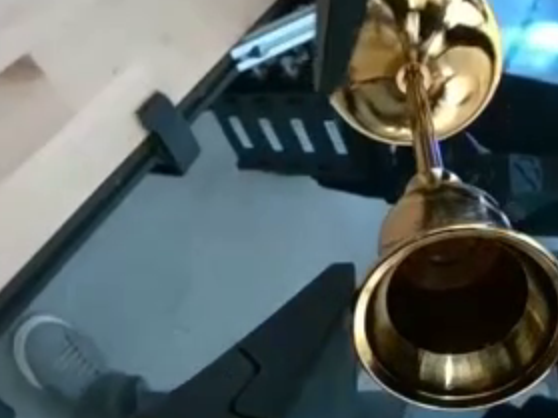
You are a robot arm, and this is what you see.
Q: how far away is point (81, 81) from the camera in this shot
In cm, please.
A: 42.0 cm.
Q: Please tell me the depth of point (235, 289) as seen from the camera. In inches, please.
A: 70.9 in.
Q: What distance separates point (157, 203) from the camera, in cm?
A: 157.3 cm.
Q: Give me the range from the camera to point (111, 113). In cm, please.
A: 43.9 cm.
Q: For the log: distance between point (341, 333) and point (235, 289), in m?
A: 1.731 m.
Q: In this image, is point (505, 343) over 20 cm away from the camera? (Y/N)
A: N.
